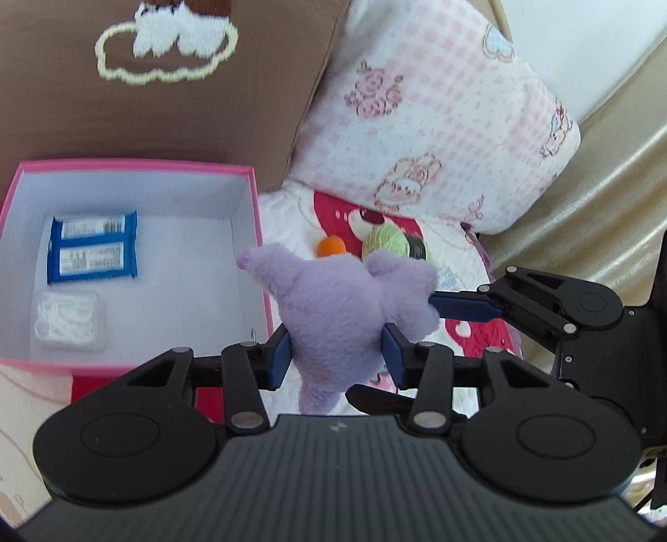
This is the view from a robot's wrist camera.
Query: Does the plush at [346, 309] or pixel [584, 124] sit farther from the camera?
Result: I think pixel [584, 124].
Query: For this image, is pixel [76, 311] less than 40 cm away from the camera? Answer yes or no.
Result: Yes.
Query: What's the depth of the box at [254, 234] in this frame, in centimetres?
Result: About 30.8 cm.
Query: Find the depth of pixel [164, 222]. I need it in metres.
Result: Looks like 0.357 m.
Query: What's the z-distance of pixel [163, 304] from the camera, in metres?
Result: 0.317 m.
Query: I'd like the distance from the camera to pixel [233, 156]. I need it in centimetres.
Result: Looks like 34.9 cm.
